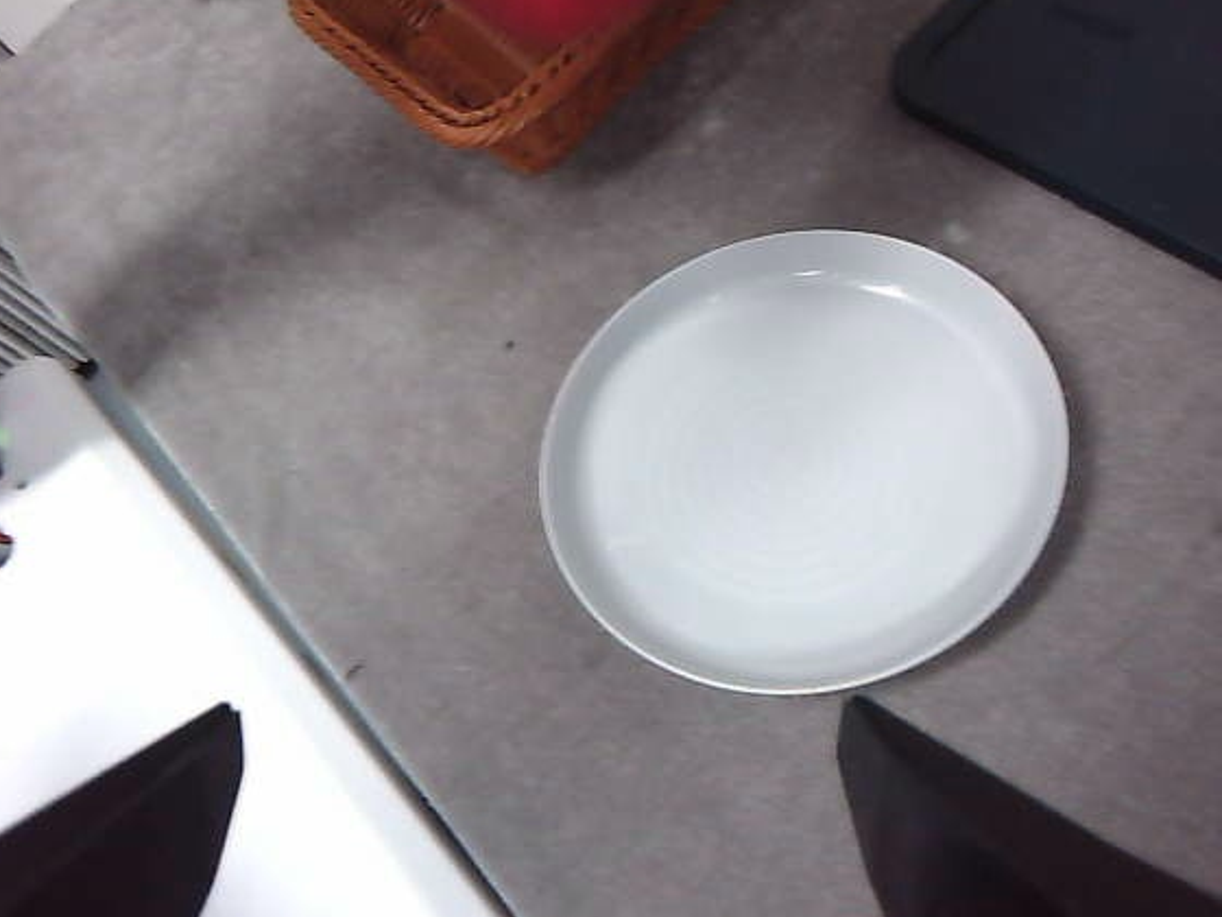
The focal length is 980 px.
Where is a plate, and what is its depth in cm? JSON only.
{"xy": [801, 474], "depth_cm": 36.7}
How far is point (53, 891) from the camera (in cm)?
8.3
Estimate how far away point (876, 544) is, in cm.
34.8
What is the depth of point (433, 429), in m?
0.441
